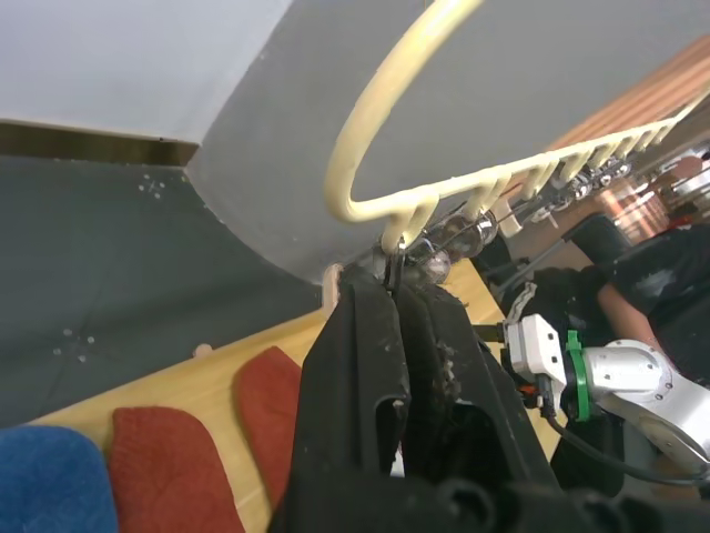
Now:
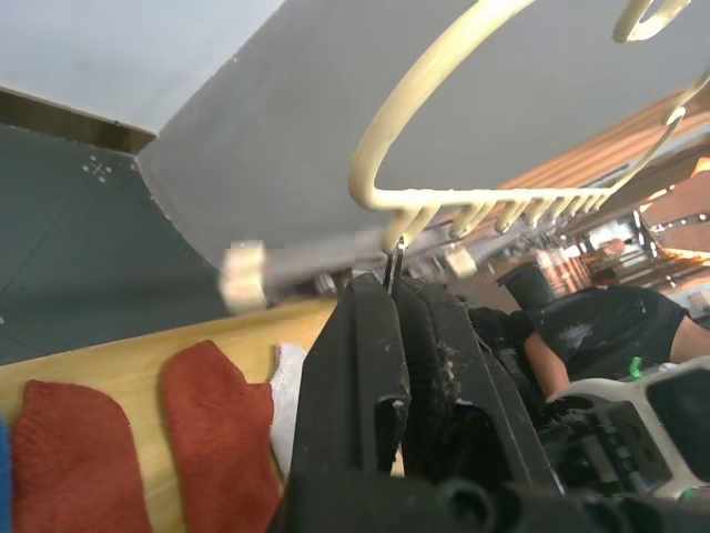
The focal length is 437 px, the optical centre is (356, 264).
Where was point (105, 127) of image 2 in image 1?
[152, 145]
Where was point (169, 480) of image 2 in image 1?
[256, 487]
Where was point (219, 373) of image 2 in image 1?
[288, 378]
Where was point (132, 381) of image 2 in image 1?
[208, 396]
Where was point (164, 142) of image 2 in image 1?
[208, 151]
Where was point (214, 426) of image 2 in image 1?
[291, 431]
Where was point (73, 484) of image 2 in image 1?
[170, 501]
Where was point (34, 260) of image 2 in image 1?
[111, 281]
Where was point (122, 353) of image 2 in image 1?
[195, 371]
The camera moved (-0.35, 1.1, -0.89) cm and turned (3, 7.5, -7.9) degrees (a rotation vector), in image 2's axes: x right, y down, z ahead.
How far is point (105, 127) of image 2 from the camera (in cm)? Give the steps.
In image 1: (152, 145)
Lens distortion: small
With the camera's turn undone = (152, 145) rotated by (-3, -7.5, 7.9) degrees = (100, 129)
Parallax in x = 100 − 105 = -5 px, too small to triangulate
Depth by eye ≈ 100.5 cm
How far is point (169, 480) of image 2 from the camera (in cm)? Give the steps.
In image 1: (256, 487)
Lens distortion: small
With the camera's turn undone = (256, 487) rotated by (-3, -7.5, 7.9) degrees = (156, 506)
Parallax in y = 506 − 480 = 26 px
Pixels from centre = 506 − 264 = 242 px
Depth = (focal length × move down − pixels from centre × move ahead) / parallax = (437 × 1.1 − 242 × (-0.89)) / 26 = (480.7 − (-215.38)) / 26 = 696.08 / 26 = 26.8 cm
